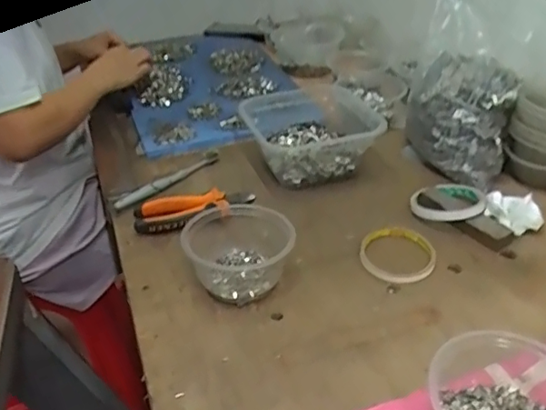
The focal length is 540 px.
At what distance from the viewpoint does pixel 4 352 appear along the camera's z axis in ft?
2.169

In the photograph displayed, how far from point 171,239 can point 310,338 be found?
0.741 ft

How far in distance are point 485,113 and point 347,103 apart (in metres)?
0.195

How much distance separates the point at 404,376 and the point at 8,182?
0.683 metres

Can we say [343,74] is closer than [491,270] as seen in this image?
No

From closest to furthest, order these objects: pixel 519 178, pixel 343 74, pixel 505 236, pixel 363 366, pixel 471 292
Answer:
pixel 363 366 < pixel 471 292 < pixel 505 236 < pixel 519 178 < pixel 343 74

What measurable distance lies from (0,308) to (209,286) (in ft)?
0.812

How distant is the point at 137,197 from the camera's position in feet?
2.358

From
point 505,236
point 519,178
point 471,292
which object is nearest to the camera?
point 471,292

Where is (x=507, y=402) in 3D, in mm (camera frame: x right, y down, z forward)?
(179, 151, 420)

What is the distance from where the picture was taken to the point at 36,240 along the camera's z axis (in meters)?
0.900

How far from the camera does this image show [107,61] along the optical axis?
3.296 ft

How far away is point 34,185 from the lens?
861 millimetres

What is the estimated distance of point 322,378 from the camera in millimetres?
479

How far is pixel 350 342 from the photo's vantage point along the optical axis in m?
0.516

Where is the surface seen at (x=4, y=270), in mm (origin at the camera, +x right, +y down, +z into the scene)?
(-326, 79, 644)

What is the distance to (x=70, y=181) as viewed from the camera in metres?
0.920

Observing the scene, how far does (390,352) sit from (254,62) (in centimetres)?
75.6

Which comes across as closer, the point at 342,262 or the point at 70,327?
the point at 342,262

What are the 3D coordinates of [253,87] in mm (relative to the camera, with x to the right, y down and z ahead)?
(-36, -208, 966)

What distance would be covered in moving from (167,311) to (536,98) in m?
0.544

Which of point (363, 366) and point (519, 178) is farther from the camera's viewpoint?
point (519, 178)

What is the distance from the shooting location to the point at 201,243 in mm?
590
